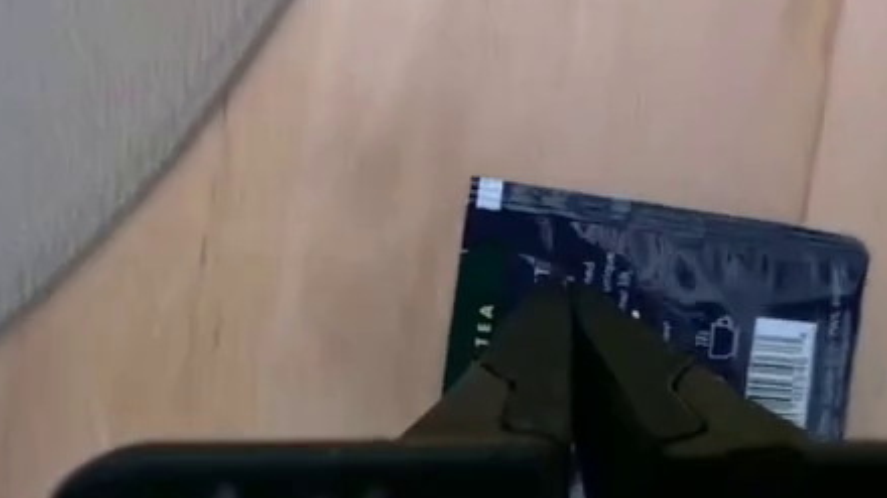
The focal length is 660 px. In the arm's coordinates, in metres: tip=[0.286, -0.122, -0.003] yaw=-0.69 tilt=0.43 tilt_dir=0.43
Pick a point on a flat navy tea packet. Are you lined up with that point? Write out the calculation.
Flat navy tea packet: pixel (704, 289)
Going straight down, the gripper lands at: (556, 312)
Error right in the picture ≈ 0.022 m
Error up in the picture ≈ 0.004 m
Picture right, in the arm's axes = (cos(yaw), sin(yaw)) = (cos(-0.69), sin(-0.69)) = (0.771, -0.637)
Picture up, in the arm's axes = (-sin(yaw), cos(yaw)) = (0.637, 0.771)
Move = error right × picture right + error up × picture up = 0.022 × (0.771, -0.637) + 0.004 × (0.637, 0.771) = (0.020, -0.011) m
New position = tip + move = (0.286, -0.122) + (0.020, -0.011) = (0.306, -0.133) m
Distance to move = √(0.020² + (-0.011)²) = 0.023 m
Lined up (within 0.02 m)? 0.023 ≥ 0.02, so no
